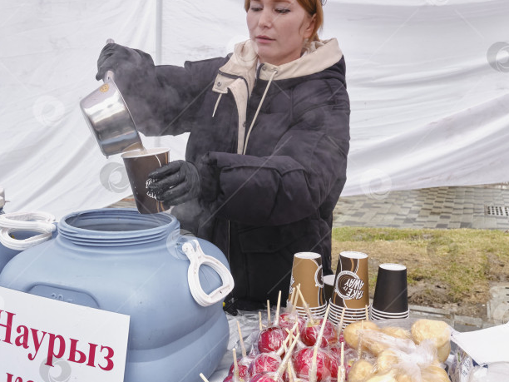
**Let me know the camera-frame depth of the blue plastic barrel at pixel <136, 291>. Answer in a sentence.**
The blue plastic barrel at pixel <136, 291> has a depth from the camera of 1.26m.

